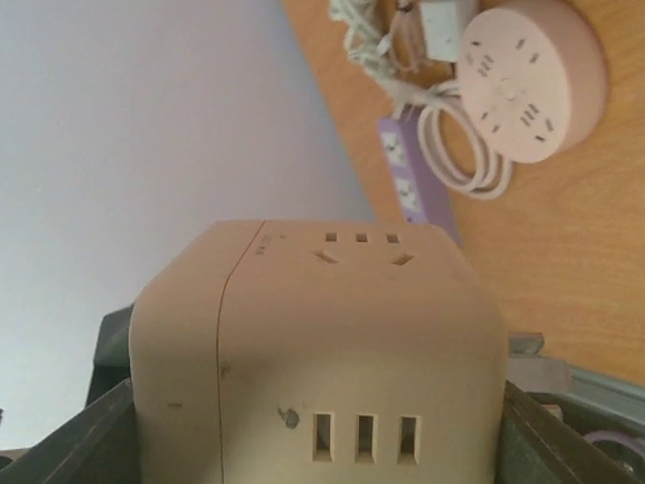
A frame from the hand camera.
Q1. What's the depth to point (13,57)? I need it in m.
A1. Approx. 0.657 m.

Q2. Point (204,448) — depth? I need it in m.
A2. Approx. 0.078 m.

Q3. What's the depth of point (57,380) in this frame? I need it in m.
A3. Approx. 0.673 m.

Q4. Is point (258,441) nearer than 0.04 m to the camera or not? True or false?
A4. False.

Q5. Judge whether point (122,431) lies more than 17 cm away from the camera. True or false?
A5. False.

